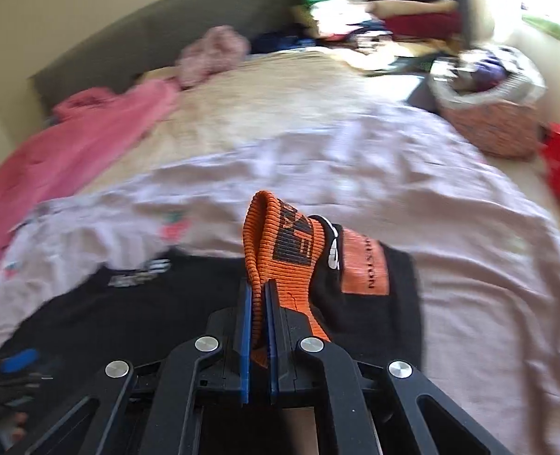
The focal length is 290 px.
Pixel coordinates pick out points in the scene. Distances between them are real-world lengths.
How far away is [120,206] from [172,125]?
1.623 ft

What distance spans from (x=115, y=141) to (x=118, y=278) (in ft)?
2.229

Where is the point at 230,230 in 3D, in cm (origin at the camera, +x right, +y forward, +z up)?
(-6.8, 39.5, -0.5)

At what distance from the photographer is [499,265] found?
25.0 cm

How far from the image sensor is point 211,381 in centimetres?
6.6

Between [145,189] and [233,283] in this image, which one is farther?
[145,189]

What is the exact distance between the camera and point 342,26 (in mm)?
1184

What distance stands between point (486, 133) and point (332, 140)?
3.342 feet

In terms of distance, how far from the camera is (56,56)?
144.6 cm

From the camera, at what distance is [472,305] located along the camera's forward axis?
238mm

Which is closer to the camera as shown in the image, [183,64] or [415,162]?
[415,162]

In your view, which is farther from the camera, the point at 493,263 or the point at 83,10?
the point at 83,10

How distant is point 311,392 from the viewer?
0.065m

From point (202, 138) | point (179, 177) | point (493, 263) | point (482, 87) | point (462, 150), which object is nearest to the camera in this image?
point (493, 263)

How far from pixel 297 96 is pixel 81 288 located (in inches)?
29.58

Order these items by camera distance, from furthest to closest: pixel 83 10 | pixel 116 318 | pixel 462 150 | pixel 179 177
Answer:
pixel 83 10 > pixel 179 177 > pixel 462 150 > pixel 116 318

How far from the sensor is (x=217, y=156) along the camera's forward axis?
59.5cm

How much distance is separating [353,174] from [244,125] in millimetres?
418

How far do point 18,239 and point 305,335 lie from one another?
93.1 cm

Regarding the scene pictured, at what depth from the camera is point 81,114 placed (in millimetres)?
1003

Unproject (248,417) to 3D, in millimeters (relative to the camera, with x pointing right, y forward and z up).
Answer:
(-24, 215, -172)

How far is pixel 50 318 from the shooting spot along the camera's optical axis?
34.2 cm

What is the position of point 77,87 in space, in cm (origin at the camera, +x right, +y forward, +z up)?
(-149.2, 154.8, 104.1)
